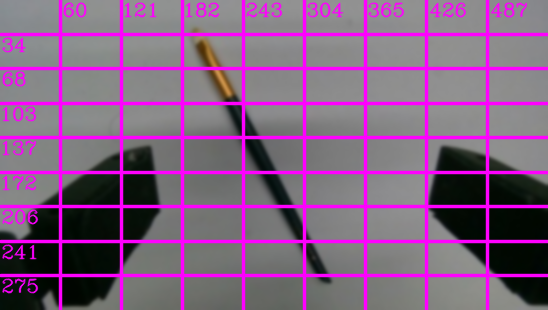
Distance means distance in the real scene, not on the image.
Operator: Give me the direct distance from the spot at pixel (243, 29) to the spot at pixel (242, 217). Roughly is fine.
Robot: It's about 0.11 m.
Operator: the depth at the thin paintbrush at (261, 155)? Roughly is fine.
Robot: Somewhere near 0.15 m.
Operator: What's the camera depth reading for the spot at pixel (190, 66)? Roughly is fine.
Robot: The depth is 0.15 m.
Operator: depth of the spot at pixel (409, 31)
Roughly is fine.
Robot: Looks like 0.18 m.
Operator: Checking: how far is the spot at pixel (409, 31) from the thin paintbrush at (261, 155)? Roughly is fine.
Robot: About 0.13 m apart.
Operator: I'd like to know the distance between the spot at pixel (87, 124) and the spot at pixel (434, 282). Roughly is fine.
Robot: Approximately 0.21 m.
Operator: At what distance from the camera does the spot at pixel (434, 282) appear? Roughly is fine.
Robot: It's 0.16 m away.
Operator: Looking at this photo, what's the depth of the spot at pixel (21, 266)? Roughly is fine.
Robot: That's 0.05 m.
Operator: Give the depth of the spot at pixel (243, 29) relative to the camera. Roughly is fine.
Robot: Around 0.16 m.
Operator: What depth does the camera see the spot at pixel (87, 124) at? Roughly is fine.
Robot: Close to 0.14 m.
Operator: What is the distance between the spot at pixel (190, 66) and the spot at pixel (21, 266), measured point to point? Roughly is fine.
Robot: roughly 0.12 m
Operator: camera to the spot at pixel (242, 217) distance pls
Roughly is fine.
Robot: The depth is 0.15 m.
